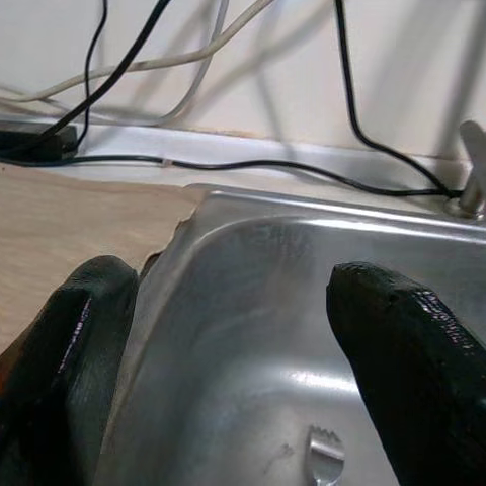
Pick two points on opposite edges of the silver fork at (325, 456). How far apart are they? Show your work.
Actual size ≈ 3.1 cm
Edges: (307, 455), (343, 458)
Size in pixels = √((343 - 307)² + (458 - 455)²) = 36 px
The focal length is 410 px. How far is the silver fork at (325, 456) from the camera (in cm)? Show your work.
Depth = focal length × actual size / size in pixels = 410 × 3.1 / 36 = 35.3 cm
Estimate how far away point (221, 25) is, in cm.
38.7
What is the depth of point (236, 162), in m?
0.434
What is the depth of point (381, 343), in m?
0.078
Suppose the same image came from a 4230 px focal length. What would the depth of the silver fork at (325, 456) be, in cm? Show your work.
Depth = focal length × actual size / size in pixels = 4230 × 3.1 / 36 = 364.2 cm
